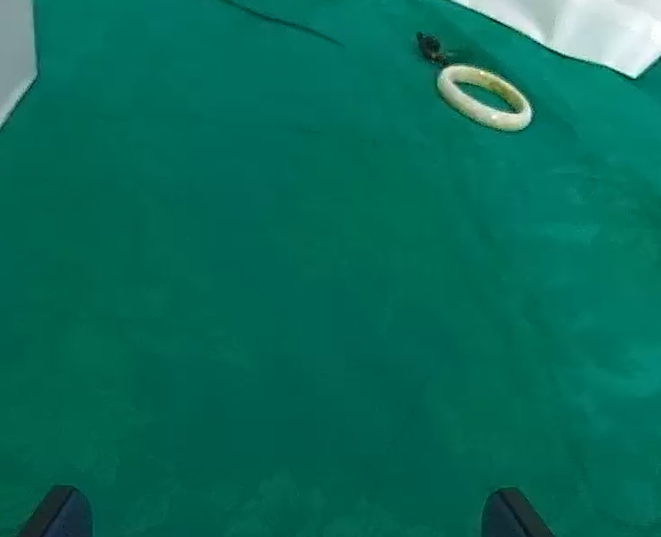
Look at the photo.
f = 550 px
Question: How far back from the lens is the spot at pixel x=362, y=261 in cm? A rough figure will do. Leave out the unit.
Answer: 26

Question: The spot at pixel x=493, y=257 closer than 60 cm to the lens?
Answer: Yes.

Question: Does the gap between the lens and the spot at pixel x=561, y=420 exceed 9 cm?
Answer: Yes.

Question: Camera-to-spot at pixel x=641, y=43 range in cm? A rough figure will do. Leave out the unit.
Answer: 58

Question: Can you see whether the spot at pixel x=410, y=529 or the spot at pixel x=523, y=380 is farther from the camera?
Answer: spot at pixel x=523, y=380

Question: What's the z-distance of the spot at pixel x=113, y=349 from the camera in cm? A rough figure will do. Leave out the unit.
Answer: 20

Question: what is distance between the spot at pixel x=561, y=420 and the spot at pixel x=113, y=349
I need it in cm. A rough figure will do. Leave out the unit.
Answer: 19

